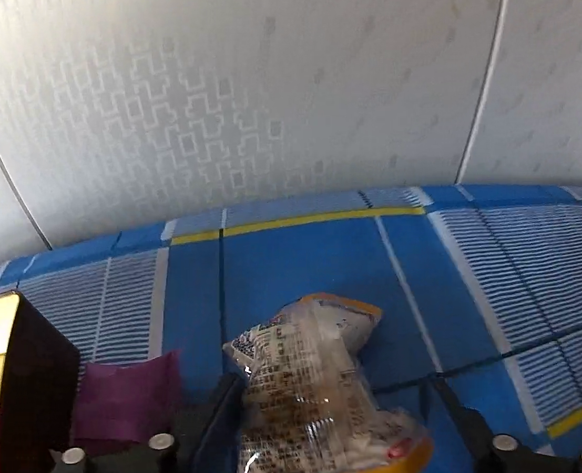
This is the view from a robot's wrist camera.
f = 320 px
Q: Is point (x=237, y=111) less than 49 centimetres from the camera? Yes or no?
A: Yes.
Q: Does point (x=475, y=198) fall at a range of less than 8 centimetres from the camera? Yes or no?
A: No.
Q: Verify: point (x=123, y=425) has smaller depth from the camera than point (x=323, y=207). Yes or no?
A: Yes.
